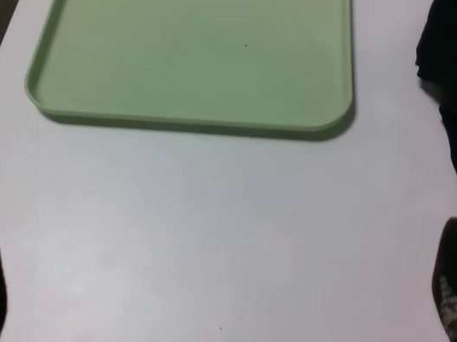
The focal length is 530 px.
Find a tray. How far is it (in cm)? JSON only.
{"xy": [188, 25], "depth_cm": 45.3}
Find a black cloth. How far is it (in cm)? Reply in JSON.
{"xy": [443, 60], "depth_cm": 38.1}
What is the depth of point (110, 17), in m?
0.460
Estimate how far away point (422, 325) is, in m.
0.324
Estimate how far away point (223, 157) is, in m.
0.390
